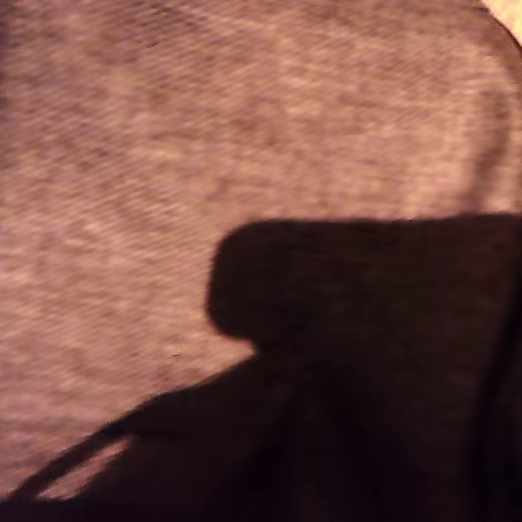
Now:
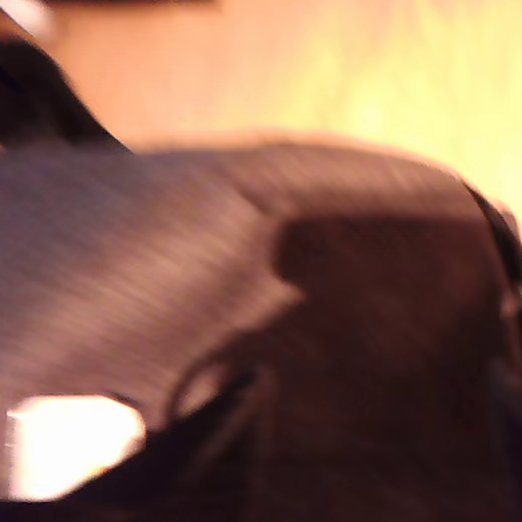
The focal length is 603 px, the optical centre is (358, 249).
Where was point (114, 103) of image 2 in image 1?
hidden
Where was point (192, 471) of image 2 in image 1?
on the gripper
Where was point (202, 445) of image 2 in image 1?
on the gripper
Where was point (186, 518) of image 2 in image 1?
on the gripper
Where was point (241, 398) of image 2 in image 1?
on the gripper
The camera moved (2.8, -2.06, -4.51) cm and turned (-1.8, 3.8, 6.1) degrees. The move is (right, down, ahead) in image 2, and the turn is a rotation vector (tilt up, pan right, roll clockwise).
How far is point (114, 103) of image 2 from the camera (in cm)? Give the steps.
In image 1: hidden, so can't triangulate
Depth ≈ 46.2 cm
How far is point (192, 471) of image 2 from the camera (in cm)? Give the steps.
In image 1: it moves with the camera, so can't triangulate
Depth ≈ 9.2 cm
